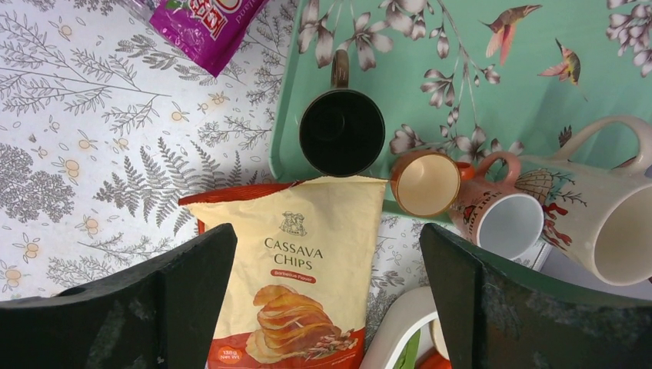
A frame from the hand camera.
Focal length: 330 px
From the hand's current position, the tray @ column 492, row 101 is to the right.
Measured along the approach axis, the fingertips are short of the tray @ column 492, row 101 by 8.6 in.
